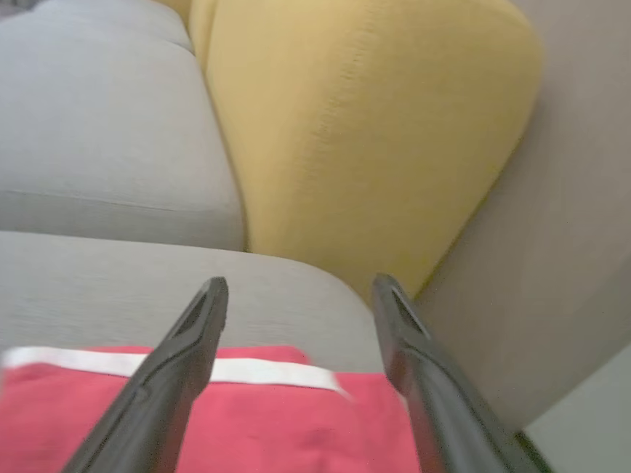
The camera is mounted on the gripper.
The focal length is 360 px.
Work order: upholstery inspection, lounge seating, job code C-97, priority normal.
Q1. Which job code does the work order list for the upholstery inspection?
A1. C-97

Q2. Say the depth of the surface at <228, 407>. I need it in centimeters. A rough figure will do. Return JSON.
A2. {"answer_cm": 20}

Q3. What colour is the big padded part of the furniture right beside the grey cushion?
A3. Mustard yellow

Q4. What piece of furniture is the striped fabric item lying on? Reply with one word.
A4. Sofa

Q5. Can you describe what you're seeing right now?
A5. My two dark gripper fingers are above a red cloth with a white stripe, which lies on a grey sofa with a yellow padded side, next to a plain wall.

